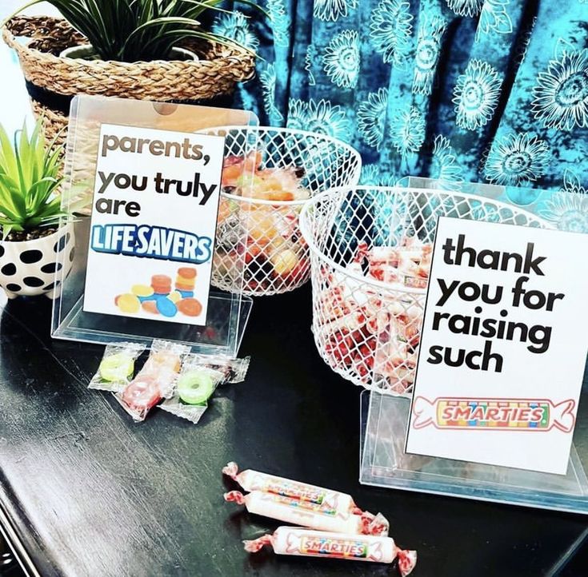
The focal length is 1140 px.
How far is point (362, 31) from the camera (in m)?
0.729
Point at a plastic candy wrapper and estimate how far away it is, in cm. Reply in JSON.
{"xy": [334, 547], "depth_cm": 52.7}
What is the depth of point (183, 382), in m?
0.627
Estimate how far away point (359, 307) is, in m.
0.604
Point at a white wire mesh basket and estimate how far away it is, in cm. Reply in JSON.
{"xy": [379, 273], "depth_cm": 62.8}
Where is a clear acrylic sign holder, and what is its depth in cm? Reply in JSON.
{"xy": [80, 211], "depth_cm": 66.8}
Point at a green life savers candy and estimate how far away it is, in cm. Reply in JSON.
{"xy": [195, 387], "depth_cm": 62.6}
